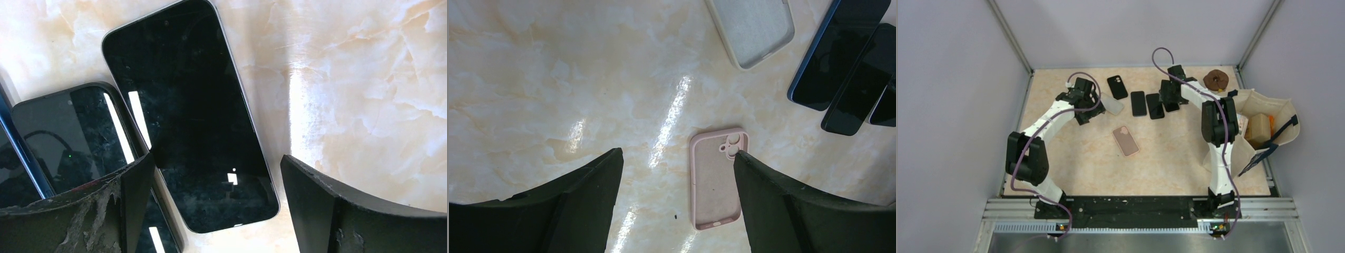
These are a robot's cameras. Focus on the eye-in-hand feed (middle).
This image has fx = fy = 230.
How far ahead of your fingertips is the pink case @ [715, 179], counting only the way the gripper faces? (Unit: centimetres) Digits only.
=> 6
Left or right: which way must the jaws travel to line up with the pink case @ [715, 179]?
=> right
